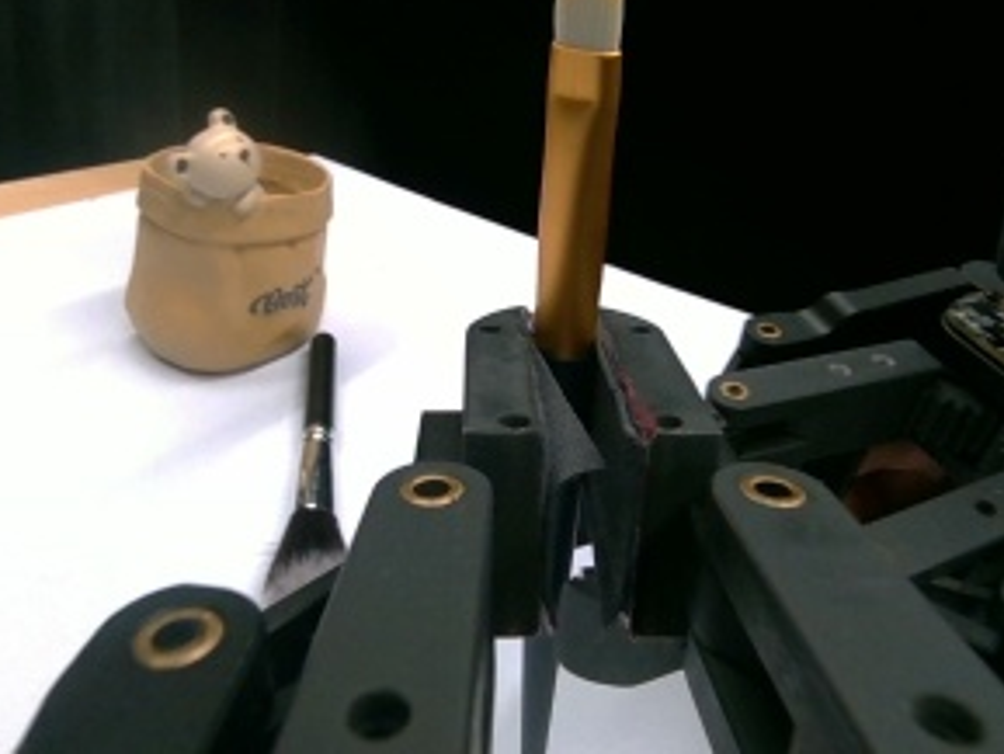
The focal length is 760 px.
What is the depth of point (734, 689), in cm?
7.2
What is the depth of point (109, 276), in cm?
37.8
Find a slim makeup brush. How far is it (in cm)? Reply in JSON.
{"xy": [581, 102], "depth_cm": 9.6}
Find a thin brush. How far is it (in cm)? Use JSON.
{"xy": [310, 547], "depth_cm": 22.5}
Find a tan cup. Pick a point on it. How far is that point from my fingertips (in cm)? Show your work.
Where the fingertips would meet: at (548, 388), depth: about 11.4 cm
Tan cup: at (224, 293), depth: about 29.7 cm
Forward = object depth - fingertip depth = 29.7 - 11.4 = 18.3 cm
Right of the fingertips: about -11.2 cm
Down from the fingertips: about -2.5 cm
Distance = sqrt(forward^2 + right^2 + down^2) = sqrt(18.3^2 + (-11.2)^2 + (-2.5)^2) = 21.6 cm
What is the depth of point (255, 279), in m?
0.302
